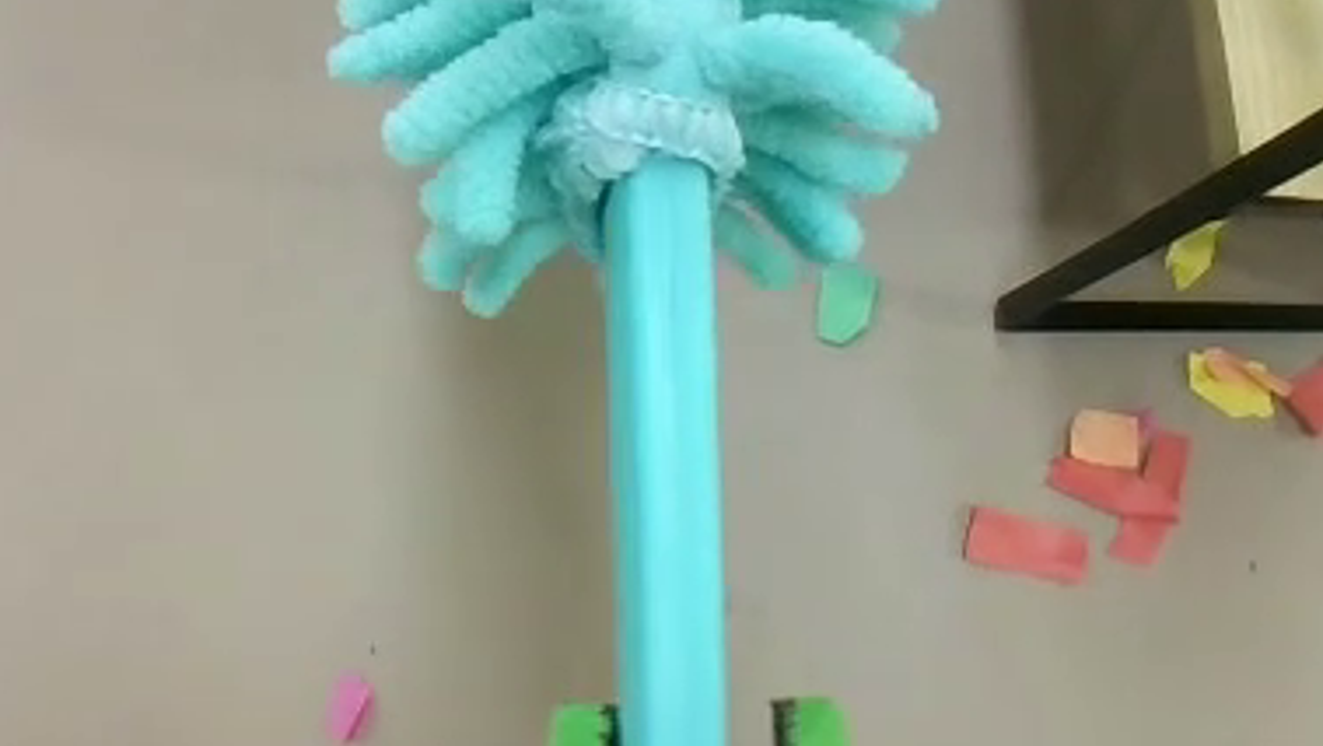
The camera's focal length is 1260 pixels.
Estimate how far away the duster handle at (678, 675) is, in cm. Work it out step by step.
True span ≈ 1.1 cm
Endpoints: (617, 678), (725, 674)
Span in the image = √((725 − 617)² + (678 − 674)²) = 108 px
Depth = focal length × true span ÷ span in the image = 1260 × 1.1 ÷ 108 = 12.8 cm
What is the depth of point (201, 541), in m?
0.406
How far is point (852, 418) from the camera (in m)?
0.430
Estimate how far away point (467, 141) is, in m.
0.134
